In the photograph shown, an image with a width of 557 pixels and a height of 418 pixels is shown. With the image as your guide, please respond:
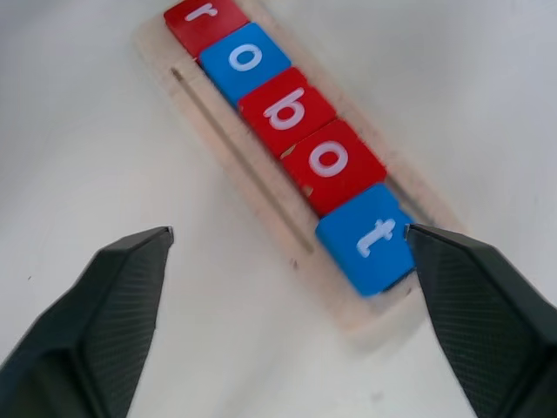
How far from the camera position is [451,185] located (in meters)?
0.15

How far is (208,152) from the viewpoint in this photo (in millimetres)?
166

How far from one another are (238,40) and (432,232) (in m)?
0.13

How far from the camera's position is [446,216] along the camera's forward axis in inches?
5.60

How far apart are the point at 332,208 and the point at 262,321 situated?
0.183 ft

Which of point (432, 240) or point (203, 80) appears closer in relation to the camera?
point (432, 240)

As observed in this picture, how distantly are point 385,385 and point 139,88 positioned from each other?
183 mm

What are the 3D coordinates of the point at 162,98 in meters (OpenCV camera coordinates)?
(-0.058, -0.057, 0.178)

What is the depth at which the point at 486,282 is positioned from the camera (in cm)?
6.6

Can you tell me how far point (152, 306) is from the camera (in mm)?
84

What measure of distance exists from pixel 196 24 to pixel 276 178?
0.09m

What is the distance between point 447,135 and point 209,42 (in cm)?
12.1

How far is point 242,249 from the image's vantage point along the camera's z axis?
0.500 feet

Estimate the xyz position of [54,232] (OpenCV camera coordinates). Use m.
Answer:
(-0.108, 0.012, 0.167)

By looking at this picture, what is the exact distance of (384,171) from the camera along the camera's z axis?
5.53 inches

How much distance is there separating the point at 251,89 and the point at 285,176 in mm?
44

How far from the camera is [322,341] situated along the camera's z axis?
13.9 cm

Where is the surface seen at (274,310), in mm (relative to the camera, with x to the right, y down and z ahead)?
(0, 43, 145)

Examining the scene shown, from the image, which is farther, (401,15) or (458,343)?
(401,15)

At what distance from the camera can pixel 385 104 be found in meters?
0.16
